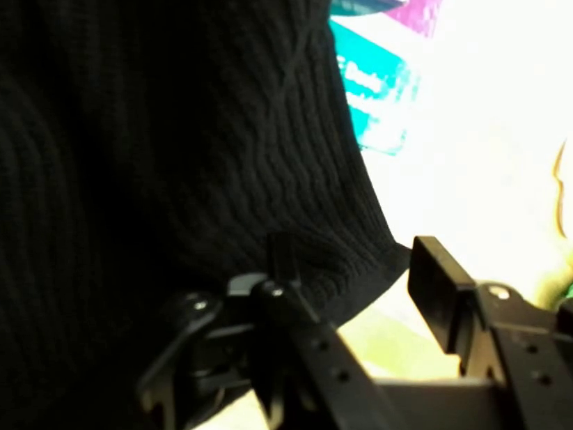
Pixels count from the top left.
Question: Now find how far the teal packet @ (374, 89) is from the black ribbed cloth @ (100, 102). Answer in cm. Tell me briefly.
Answer: That's roughly 11.5 centimeters.

Question: How far are the spot at pixel (150, 120) and the spot at pixel (40, 163) from each other? Answer in cm. Tell me briefly.
Answer: The distance is about 3.0 centimeters.

Question: Between the spot at pixel (362, 50) and the black ribbed cloth @ (100, 102), which is further from where the shot was taken? Tell me briefly.
Answer: The spot at pixel (362, 50) sits farther back.

Question: how far away is the spot at pixel (393, 366) from the camera in this shot
Answer in cm. Tell me briefly.
Answer: 28.8 centimeters, roughly.

